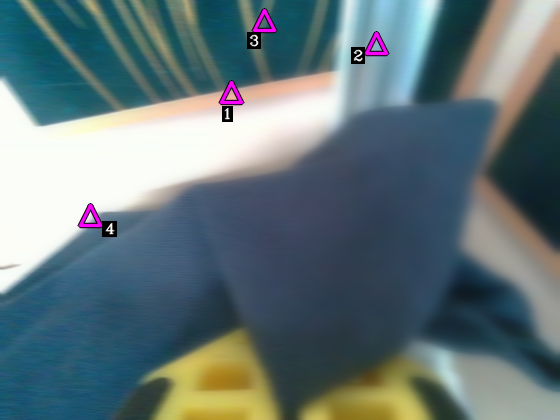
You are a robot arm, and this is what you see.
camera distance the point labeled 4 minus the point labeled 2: 7.0 cm.
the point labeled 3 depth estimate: 21.3 cm.
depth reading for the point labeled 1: 24.5 cm.
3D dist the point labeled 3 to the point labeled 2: 7.2 cm.
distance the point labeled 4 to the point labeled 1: 15.8 cm.
